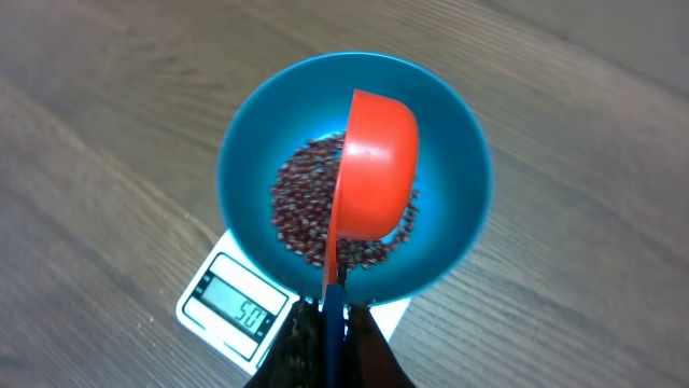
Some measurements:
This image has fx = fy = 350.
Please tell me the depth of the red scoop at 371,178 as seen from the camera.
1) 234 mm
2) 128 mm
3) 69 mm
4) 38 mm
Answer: 2)
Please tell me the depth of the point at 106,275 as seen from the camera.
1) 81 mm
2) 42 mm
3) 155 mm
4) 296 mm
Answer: 4)
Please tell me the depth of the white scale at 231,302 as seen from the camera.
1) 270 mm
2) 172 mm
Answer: 1)
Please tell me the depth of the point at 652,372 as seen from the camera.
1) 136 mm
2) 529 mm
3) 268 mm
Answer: 3)
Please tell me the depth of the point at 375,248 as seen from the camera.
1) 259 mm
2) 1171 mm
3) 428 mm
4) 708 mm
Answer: 1)
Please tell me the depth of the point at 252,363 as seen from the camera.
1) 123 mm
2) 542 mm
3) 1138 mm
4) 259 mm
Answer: 4)
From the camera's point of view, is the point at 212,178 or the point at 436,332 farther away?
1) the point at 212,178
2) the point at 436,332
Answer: 1)
